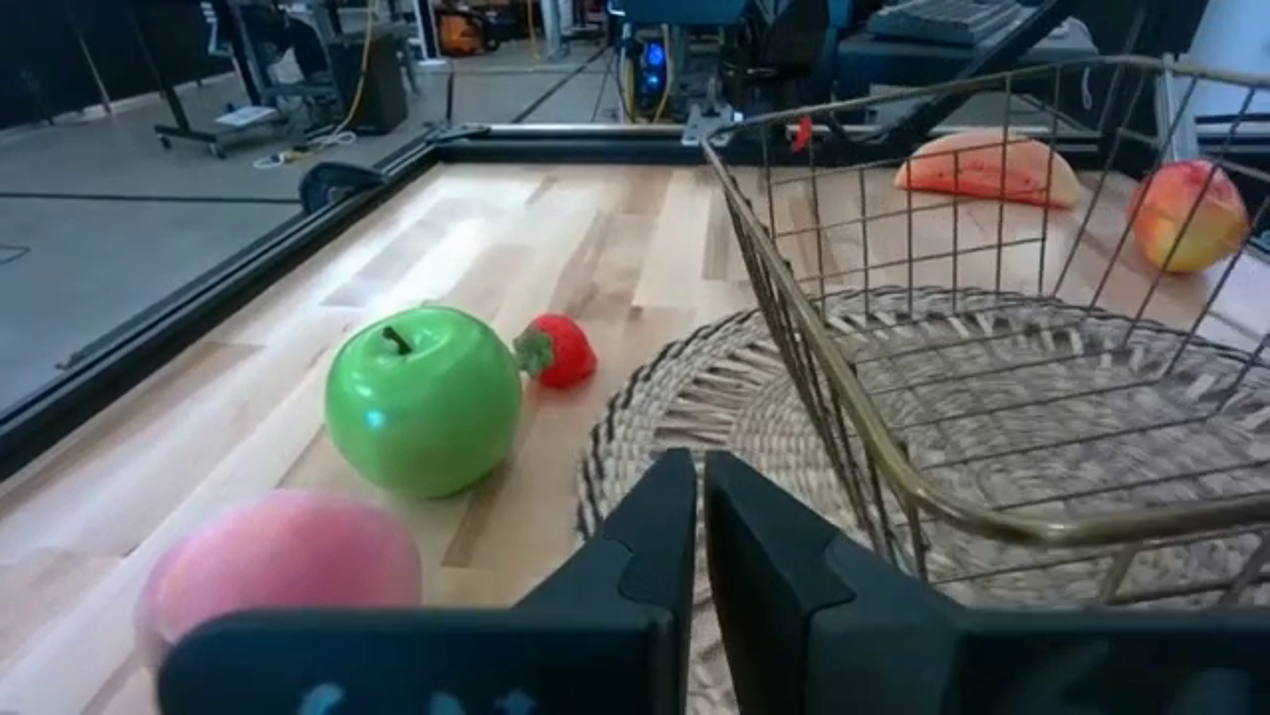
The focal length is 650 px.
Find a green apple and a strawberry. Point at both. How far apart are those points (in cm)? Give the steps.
Green apple: pixel (425, 376), depth ≈ 23.4 cm
Strawberry: pixel (552, 346), depth ≈ 31.6 cm
Offset across the image ≈ 3.8 cm
Depth offset = 31.6 − 23.4 = 8.2 cm
Distance = √(offset across the image² + depth offset²) = √(3.8² + 8.2²) = 9.0 cm
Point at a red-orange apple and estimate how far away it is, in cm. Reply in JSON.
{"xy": [1215, 235], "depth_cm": 38.0}
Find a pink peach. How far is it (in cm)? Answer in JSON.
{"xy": [306, 549], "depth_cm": 17.4}
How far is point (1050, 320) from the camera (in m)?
0.337
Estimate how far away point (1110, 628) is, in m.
0.035
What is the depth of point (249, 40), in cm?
324.2
